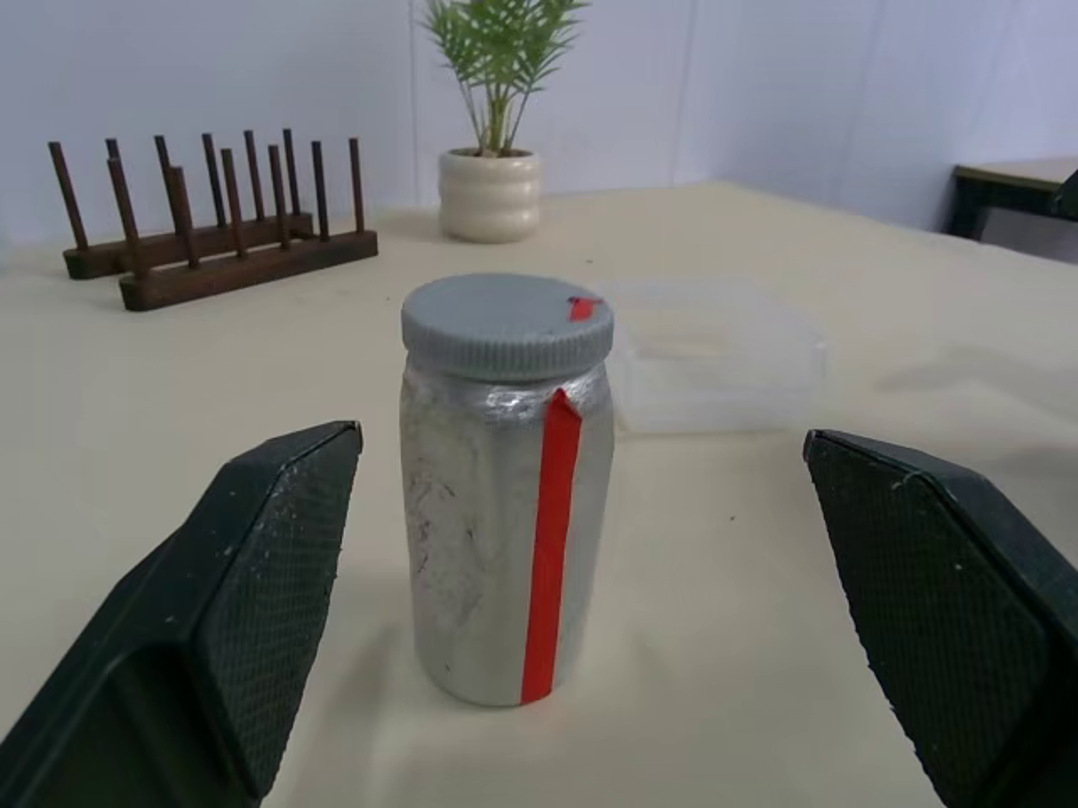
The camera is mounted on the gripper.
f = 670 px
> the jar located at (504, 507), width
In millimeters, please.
about 47 millimeters
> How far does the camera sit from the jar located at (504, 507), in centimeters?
about 14.1 centimeters
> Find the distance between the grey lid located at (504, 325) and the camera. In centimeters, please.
about 13.4 centimeters
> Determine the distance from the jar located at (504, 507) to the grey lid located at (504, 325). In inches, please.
about 1.5 inches
